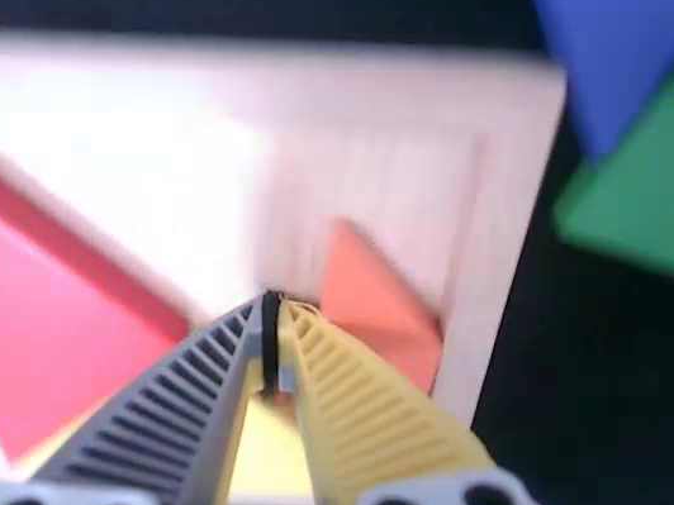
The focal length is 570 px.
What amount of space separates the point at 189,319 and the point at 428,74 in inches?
2.77

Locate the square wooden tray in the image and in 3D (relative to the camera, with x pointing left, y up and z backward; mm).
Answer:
(504, 247), at (-30, 1, -107)

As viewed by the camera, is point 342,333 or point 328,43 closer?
point 328,43

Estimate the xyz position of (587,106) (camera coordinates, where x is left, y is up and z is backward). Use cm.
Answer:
(-3.7, 2.2, -8.7)

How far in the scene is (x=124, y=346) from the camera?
0.12m

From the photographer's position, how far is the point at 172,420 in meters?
0.09

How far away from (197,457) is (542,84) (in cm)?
7.6

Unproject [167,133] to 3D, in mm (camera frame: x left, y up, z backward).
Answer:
(29, 20, -95)

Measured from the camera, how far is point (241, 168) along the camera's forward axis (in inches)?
3.89

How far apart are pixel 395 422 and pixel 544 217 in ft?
0.14

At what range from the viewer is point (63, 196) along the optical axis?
0.10 m

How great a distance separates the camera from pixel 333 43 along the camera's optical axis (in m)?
0.09

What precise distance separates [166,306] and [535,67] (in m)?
0.08

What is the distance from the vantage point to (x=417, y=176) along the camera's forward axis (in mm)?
99

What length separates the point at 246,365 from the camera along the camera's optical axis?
0.11 meters

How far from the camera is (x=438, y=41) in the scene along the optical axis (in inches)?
3.38

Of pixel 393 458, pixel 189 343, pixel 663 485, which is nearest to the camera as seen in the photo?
pixel 393 458

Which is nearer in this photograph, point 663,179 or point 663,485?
point 663,179
